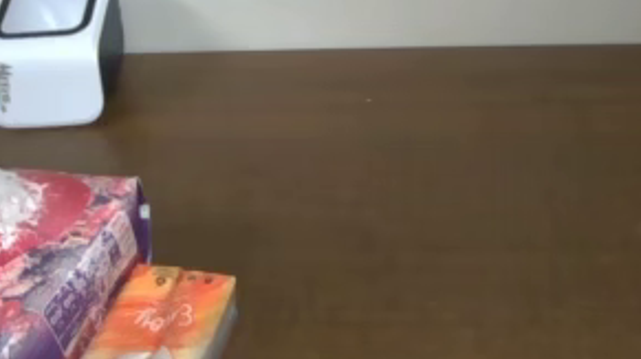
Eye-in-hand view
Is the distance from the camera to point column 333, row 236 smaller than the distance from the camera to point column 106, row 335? No.
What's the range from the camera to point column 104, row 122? About 52.9 cm.
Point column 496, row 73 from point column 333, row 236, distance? About 24.4 cm.
